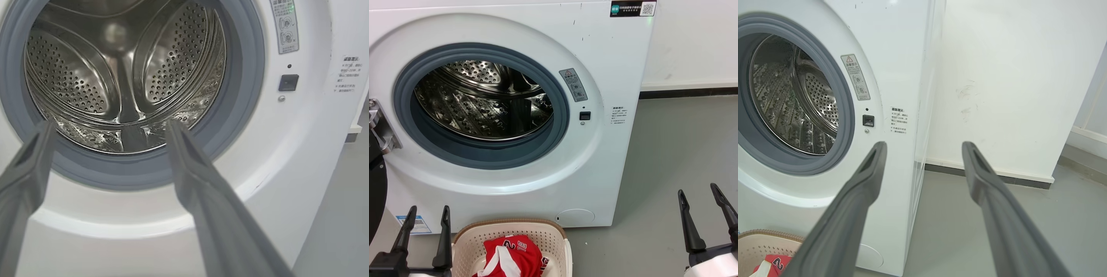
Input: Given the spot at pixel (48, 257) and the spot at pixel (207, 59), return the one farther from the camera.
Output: The spot at pixel (207, 59).
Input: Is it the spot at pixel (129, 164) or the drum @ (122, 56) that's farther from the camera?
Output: The drum @ (122, 56).
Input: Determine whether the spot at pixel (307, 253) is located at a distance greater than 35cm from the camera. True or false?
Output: True.
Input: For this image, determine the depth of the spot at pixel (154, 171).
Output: 44cm.
